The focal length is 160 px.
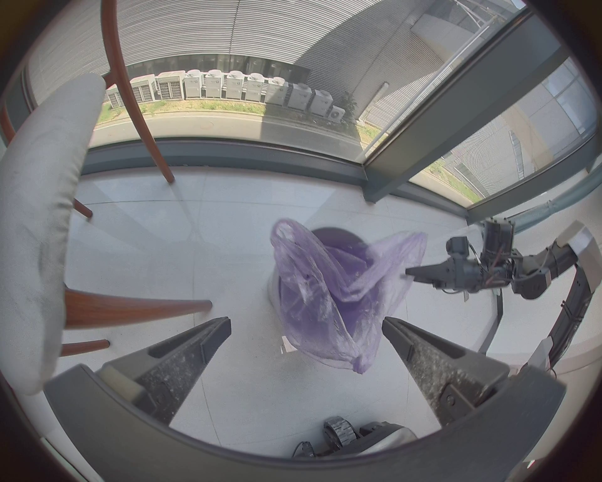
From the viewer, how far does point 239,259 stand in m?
0.455

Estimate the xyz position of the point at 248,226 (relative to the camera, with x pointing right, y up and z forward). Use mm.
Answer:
(-163, 46, 489)

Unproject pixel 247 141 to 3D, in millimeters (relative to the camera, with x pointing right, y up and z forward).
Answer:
(-191, 358, 515)

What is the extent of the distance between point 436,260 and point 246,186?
1.066 metres

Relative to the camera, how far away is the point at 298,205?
0.572 metres

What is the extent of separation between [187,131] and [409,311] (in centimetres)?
114.3

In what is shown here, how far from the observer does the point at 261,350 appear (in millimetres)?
402

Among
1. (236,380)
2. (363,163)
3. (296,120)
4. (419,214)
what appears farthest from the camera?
(419,214)

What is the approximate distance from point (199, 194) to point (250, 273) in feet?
0.997

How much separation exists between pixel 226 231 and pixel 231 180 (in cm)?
18.4

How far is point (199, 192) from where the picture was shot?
0.463m

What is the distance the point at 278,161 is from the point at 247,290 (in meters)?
0.434

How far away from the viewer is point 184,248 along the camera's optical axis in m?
0.407

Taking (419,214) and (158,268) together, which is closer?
(158,268)

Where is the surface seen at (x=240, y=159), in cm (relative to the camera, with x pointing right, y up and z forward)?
(-20.4, 27.5, 49.6)

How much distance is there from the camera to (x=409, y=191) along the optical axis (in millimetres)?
789

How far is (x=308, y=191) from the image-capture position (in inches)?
23.74

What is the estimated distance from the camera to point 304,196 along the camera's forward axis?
23.23 inches

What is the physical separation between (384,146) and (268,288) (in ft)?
2.198

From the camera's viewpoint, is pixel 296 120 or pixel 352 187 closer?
pixel 296 120

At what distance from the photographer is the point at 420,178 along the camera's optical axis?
0.811 meters

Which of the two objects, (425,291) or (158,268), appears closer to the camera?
(158,268)

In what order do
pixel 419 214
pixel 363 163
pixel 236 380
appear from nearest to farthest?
pixel 236 380, pixel 363 163, pixel 419 214
